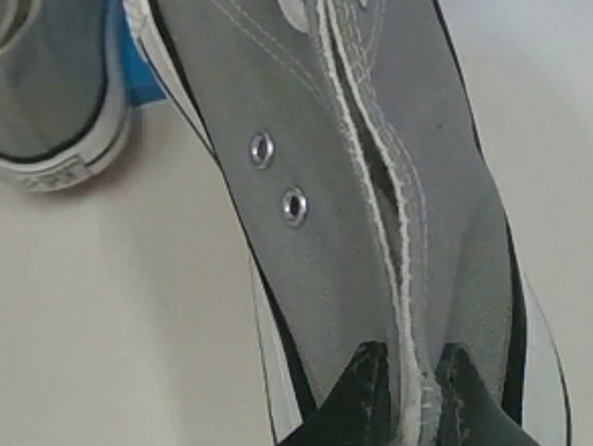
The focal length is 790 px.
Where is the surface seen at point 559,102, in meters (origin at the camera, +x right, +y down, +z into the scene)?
(0.127, -0.058, 0.372)

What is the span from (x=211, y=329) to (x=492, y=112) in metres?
0.167

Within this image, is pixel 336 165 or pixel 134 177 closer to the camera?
pixel 336 165

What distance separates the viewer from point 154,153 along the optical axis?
399 millimetres

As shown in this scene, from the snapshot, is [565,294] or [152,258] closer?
[565,294]

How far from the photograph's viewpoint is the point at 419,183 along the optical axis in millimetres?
132

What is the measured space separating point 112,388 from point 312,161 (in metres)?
0.219

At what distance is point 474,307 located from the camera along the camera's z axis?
0.132 metres

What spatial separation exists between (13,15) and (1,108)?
0.053 m

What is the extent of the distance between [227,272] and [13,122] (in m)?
0.104

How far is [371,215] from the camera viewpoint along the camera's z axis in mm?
128

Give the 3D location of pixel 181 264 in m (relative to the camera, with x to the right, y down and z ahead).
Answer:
(-0.050, 0.019, 0.358)

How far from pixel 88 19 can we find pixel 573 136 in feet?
0.748

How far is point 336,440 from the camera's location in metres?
0.095

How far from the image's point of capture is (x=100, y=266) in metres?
0.365

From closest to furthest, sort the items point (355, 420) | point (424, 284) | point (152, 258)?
point (355, 420), point (424, 284), point (152, 258)

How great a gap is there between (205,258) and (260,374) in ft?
0.207

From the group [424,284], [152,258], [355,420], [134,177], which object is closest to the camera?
[355,420]

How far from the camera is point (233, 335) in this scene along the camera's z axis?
332 mm

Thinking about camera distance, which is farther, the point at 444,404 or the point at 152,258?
the point at 152,258

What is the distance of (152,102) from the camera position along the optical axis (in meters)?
0.419

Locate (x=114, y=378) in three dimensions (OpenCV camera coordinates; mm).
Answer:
(-73, 63, 332)

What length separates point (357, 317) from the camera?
128 mm
